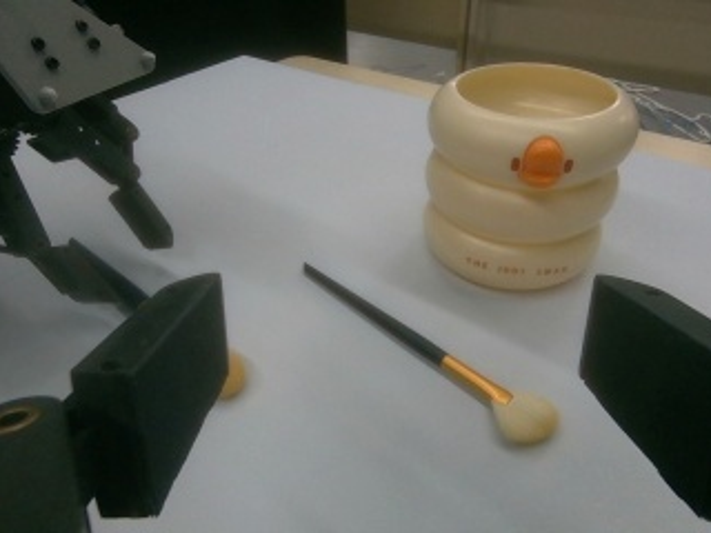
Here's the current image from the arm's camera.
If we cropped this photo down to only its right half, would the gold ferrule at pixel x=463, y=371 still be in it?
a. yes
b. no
a
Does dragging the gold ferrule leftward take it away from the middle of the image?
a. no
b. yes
a
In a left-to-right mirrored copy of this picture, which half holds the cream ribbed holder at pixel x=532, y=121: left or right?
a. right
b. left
b
